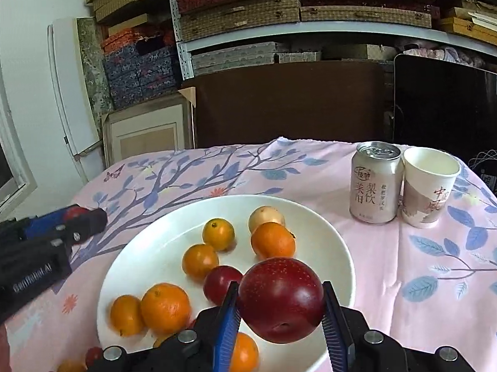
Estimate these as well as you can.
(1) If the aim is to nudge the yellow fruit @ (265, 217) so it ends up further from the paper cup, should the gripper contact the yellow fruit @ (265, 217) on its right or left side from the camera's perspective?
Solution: Right.
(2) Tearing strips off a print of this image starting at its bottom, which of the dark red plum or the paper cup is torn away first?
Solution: The dark red plum.
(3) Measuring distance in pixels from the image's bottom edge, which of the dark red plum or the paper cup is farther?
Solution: The paper cup.
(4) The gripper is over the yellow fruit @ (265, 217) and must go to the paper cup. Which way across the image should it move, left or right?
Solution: Right.
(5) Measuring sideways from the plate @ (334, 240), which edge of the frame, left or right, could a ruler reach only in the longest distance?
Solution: Left.
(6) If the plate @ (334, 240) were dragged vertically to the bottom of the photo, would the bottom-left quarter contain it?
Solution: No.
